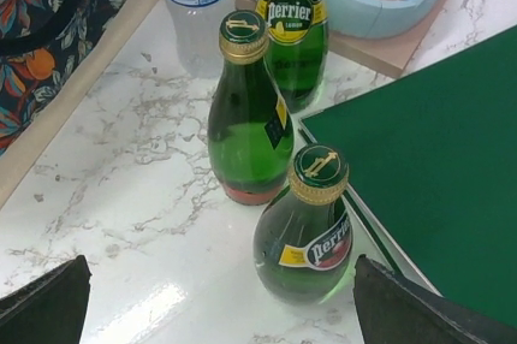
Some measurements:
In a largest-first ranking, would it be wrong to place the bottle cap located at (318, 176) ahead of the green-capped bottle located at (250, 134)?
Yes

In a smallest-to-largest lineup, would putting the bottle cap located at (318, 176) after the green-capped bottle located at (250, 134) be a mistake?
Yes

